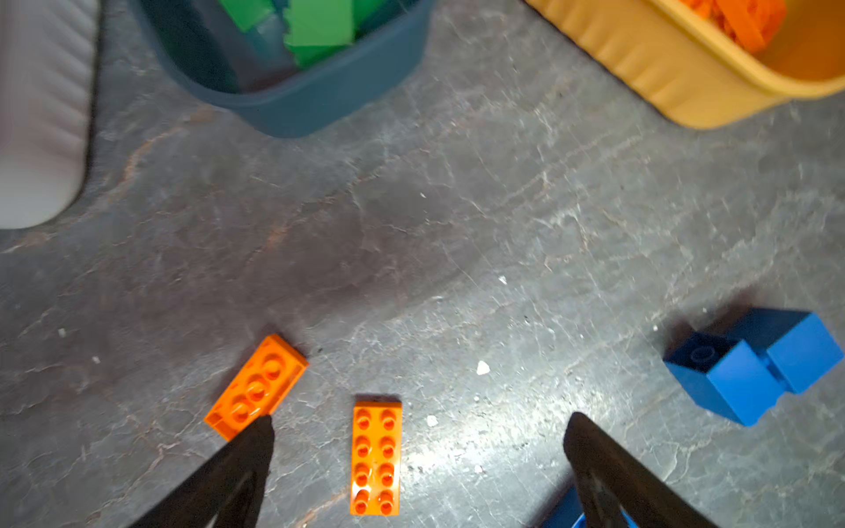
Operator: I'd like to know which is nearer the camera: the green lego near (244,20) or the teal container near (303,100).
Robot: teal container
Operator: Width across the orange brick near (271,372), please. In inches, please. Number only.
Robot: 1.3
